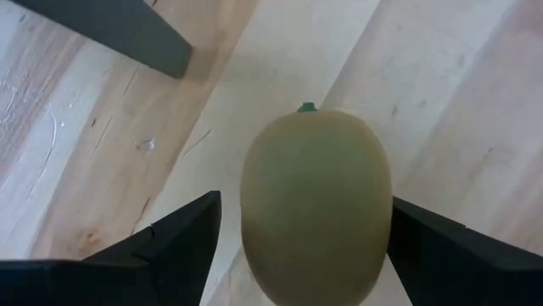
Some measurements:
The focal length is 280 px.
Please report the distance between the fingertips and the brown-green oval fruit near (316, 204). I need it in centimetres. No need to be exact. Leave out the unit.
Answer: 3
